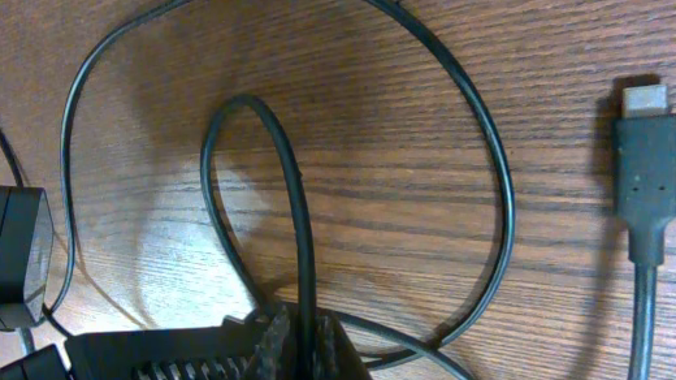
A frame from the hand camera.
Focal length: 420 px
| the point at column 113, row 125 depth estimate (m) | 0.184 |
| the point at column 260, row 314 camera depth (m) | 0.187 |
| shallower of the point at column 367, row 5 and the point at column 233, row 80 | point at column 367, row 5 |
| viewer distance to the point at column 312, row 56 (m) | 0.129 |
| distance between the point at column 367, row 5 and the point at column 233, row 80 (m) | 0.055 |
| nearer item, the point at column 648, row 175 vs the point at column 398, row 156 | point at column 648, row 175 |
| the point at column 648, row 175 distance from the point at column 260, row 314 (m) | 0.148 |
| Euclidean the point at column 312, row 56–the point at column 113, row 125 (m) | 0.110 |
